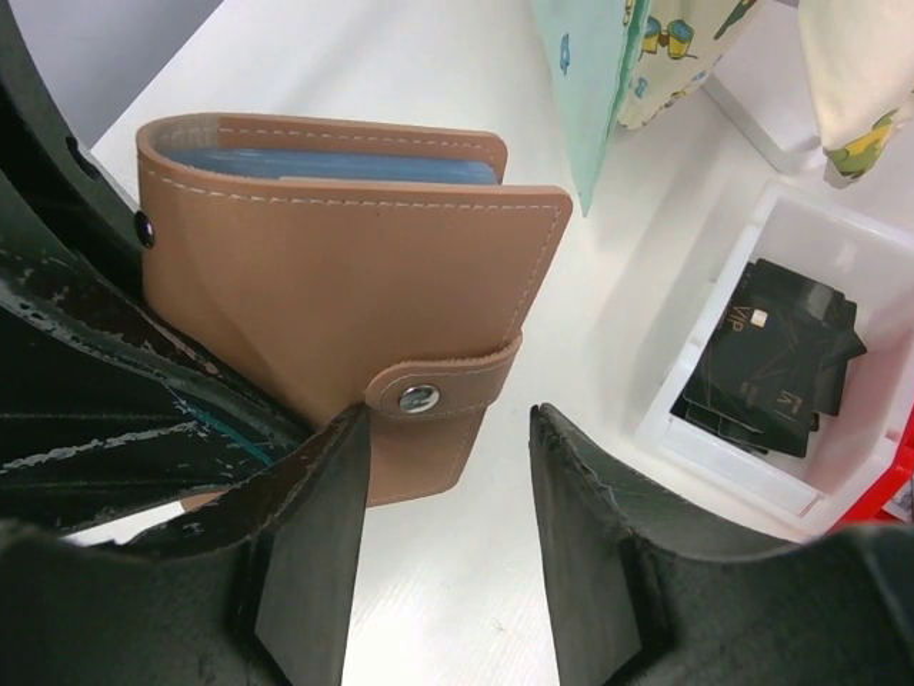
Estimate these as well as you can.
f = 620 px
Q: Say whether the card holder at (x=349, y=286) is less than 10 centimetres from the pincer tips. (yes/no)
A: yes
